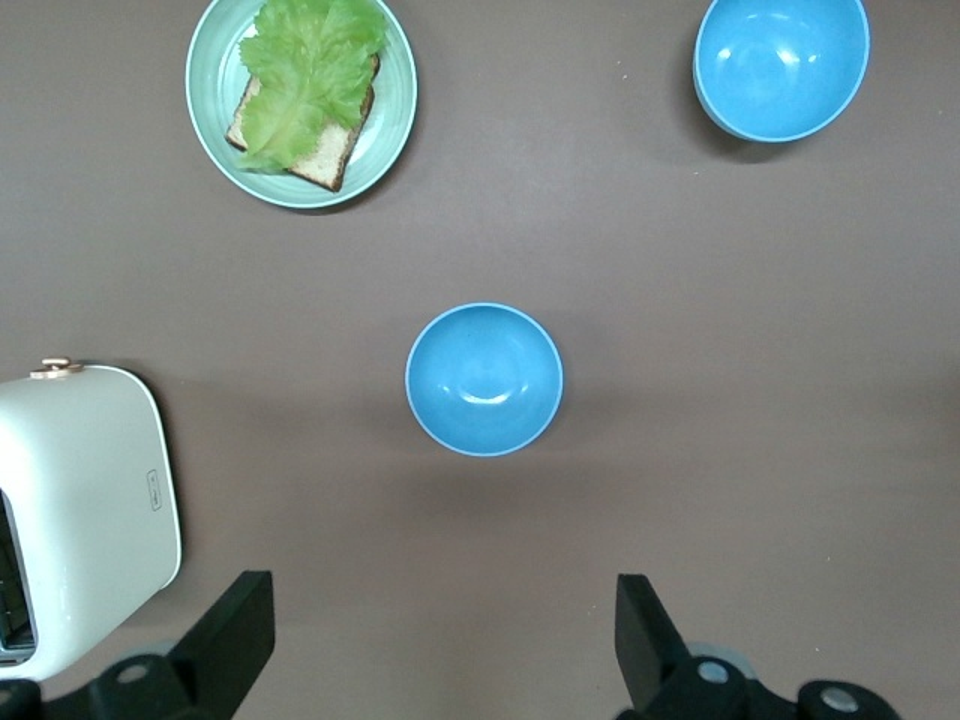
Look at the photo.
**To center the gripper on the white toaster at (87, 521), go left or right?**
Left!

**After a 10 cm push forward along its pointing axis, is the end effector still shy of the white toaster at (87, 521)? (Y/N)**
Y

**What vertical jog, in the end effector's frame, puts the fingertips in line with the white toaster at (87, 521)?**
Down by 8.5 cm

